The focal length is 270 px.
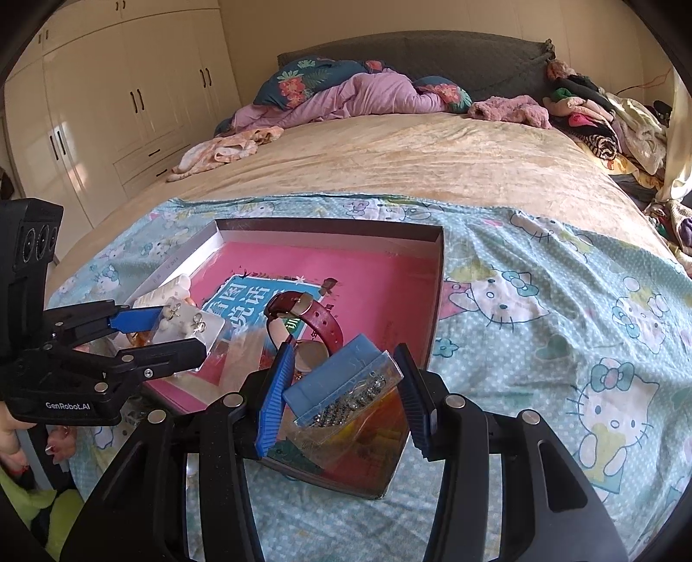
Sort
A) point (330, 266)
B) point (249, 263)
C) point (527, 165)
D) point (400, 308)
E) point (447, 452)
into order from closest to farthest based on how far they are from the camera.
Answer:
point (447, 452) < point (400, 308) < point (330, 266) < point (249, 263) < point (527, 165)

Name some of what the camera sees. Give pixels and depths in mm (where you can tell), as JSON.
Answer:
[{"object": "beige bedspread", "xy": [389, 160], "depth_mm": 523}, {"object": "red-strap watch", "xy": [312, 320], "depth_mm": 134}, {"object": "shallow box", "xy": [328, 227], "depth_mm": 285}, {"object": "sparkly chain", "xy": [336, 413]}]

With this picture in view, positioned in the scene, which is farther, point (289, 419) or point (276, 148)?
point (276, 148)

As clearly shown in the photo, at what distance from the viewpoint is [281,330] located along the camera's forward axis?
17.5cm

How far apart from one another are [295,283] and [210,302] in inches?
3.75

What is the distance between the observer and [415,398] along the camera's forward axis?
0.08m

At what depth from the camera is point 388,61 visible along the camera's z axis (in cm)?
135.2

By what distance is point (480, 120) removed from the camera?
2.971 feet

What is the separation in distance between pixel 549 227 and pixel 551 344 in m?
0.20

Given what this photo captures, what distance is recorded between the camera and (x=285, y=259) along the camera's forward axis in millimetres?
296

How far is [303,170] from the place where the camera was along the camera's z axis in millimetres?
552

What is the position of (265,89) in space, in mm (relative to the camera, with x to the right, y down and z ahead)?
(-409, -1016, 1069)

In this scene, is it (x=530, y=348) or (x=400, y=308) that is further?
(x=400, y=308)

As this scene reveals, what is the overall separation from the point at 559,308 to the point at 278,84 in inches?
57.55

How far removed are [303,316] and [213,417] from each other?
0.07 metres

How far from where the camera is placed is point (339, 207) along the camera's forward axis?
0.37 m

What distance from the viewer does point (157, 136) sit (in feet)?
5.25

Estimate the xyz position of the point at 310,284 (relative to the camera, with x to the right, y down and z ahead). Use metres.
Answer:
(-0.032, 0.001, 0.254)
